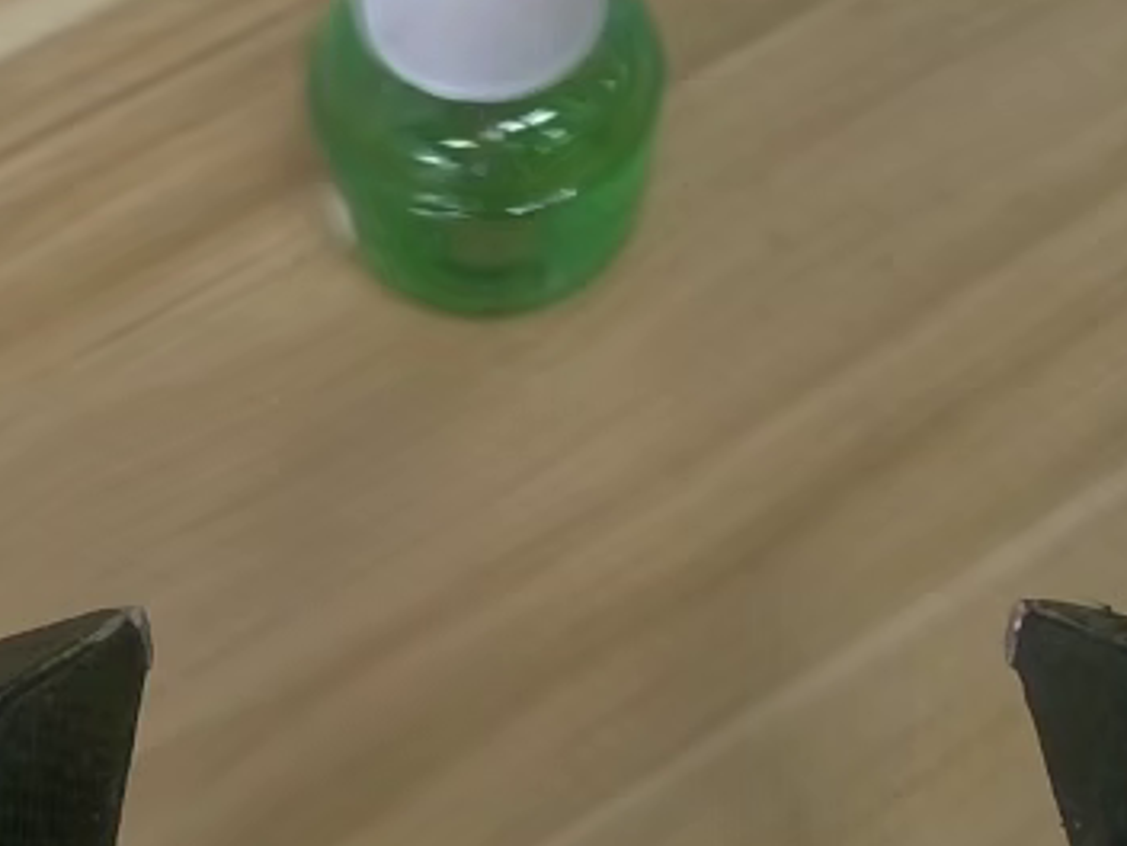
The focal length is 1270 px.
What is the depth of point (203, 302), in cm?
17.8
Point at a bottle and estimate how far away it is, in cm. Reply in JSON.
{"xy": [488, 78], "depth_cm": 14.0}
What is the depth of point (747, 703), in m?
0.160
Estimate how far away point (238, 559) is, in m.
0.167
